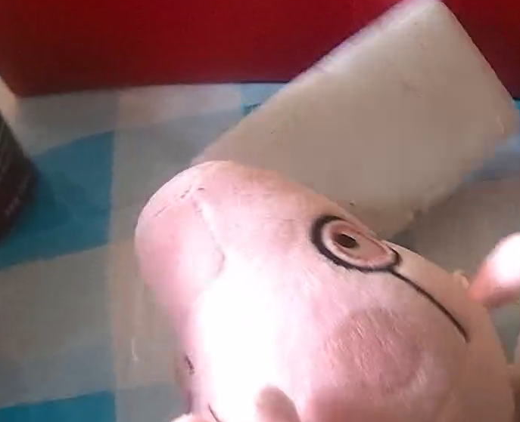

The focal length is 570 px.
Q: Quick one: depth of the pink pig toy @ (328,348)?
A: 9.5 cm
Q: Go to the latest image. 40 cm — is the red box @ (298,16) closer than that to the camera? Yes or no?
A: Yes
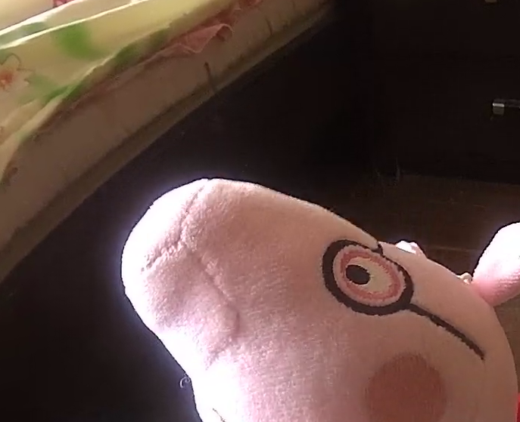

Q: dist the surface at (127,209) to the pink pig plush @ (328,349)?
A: 45.4 cm
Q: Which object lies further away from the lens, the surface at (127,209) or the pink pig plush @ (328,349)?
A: The surface at (127,209)
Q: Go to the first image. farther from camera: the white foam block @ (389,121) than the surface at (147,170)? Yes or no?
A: No
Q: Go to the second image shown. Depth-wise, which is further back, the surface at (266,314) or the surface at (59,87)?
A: The surface at (59,87)
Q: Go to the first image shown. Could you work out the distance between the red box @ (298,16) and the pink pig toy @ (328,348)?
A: 13.8 cm
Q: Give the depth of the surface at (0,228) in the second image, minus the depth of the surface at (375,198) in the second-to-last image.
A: 22.9 cm
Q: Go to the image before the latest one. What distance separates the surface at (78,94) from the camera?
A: 24.3 cm
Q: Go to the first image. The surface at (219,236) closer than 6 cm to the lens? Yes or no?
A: No
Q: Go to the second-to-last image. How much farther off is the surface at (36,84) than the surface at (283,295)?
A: 14.2 cm
